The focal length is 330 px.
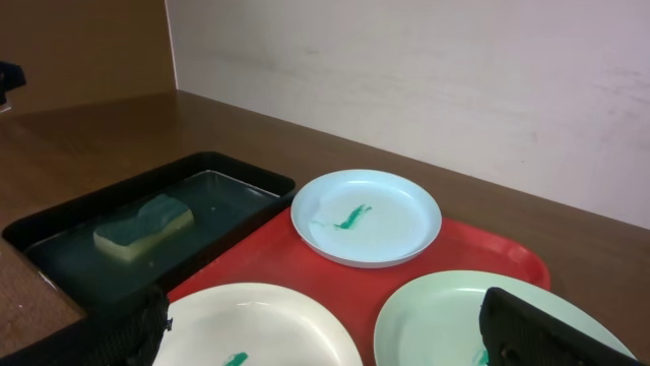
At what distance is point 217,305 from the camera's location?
0.954 feet

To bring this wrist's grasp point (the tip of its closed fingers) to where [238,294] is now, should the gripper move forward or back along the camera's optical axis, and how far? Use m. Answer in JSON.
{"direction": "forward", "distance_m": 0.204}

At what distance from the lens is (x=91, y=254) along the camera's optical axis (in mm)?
346

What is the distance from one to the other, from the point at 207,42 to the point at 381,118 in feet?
1.79

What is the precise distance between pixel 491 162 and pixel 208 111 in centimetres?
66.7

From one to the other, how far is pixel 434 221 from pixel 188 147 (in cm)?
47.0

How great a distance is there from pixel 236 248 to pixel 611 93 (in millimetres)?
545

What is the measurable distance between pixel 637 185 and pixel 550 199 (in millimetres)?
107

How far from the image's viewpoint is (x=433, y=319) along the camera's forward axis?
11.82 inches

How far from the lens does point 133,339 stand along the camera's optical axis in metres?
0.08

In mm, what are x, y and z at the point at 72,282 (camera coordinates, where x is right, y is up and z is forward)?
(-239, -96, 312)

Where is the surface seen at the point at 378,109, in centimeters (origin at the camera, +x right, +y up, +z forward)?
(11.5, 14.8, 67.2)

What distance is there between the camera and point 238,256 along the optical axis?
0.35 metres

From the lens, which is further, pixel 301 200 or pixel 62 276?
pixel 301 200

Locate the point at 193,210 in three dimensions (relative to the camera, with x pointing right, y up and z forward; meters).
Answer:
(-0.169, -0.038, 0.431)

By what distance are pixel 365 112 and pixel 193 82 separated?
58.3cm

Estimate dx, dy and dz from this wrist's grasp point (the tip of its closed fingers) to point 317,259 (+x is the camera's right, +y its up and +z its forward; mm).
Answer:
(-5, -53, 276)

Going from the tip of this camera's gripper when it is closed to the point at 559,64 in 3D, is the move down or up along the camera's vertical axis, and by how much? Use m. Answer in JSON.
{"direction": "up", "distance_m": 0.207}

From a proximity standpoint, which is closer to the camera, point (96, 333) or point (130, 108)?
point (96, 333)

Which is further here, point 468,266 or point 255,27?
point 255,27

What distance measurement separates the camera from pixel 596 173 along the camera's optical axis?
49.7 centimetres

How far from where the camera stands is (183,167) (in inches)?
19.55

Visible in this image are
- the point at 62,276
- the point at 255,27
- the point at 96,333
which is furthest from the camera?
the point at 255,27

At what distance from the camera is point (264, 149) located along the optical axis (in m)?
0.65

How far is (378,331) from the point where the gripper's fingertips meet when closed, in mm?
207

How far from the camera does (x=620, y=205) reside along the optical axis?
1.620 ft

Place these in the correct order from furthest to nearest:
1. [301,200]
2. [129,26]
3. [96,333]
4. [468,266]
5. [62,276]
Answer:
[129,26] → [301,200] → [468,266] → [62,276] → [96,333]
